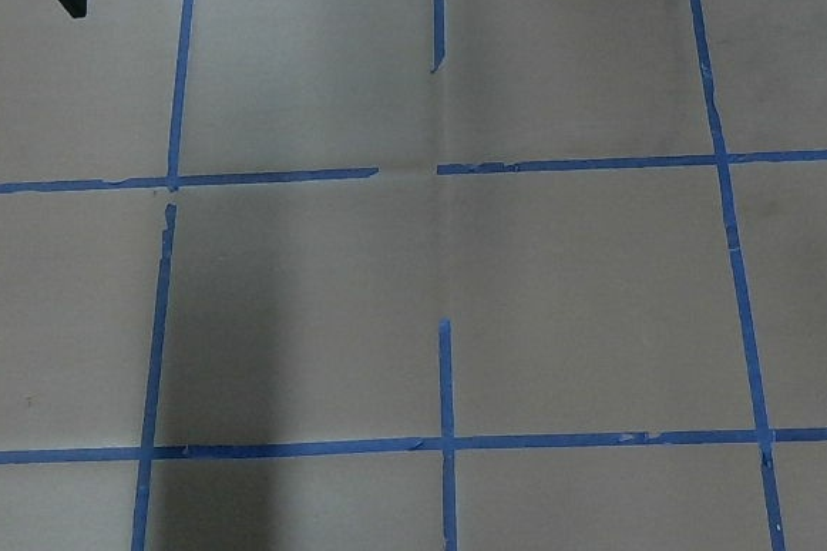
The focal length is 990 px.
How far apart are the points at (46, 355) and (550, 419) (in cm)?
42.1
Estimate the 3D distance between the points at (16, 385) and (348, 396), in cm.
27.9
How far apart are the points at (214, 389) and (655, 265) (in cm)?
37.9
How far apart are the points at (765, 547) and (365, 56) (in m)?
0.54
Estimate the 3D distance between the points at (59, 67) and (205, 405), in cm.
36.6
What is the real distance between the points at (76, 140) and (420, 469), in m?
0.43
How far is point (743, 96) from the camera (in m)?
0.90
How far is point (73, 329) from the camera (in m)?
0.84
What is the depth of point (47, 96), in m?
0.94
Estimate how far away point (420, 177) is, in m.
0.88
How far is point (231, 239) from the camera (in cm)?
86.8
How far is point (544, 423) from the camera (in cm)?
78.9
